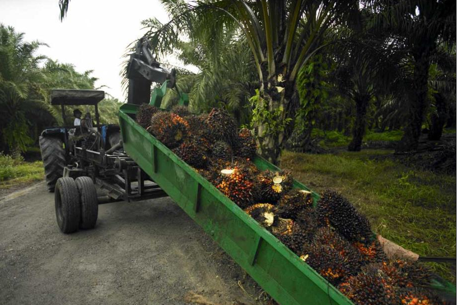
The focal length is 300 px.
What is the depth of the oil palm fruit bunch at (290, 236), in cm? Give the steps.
Edges: (273, 226), (302, 249)
Physical size: about 28.3 cm
Size in pixels = sqrt((302 - 273)^2 + (249 - 226)^2) = 37 px
Depth = focal length * physical size / size in pixels = 300 * 28.3 / 37 = 229.5 cm
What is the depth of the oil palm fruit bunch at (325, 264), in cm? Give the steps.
Edges: (308, 246), (347, 277)
Physical size: about 33.7 cm
Size in pixels = sqrt((347 - 308)^2 + (277 - 246)^2) = 50 px
Depth = focal length * physical size / size in pixels = 300 * 33.7 / 50 = 202.2 cm
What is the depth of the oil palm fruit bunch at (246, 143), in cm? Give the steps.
Edges: (248, 128), (246, 158)
Physical size: about 36.7 cm
Size in pixels = sqrt((248 - 246)^2 + (158 - 128)^2) = 30 px
Depth = focal length * physical size / size in pixels = 300 * 36.7 / 30 = 367.0 cm
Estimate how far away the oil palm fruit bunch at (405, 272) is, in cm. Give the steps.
Edges: (378, 268), (433, 275)
Physical size: about 37.2 cm
Size in pixels = sqrt((433 - 378)^2 + (275 - 268)^2) = 55 px
Depth = focal length * physical size / size in pixels = 300 * 37.2 / 55 = 202.9 cm
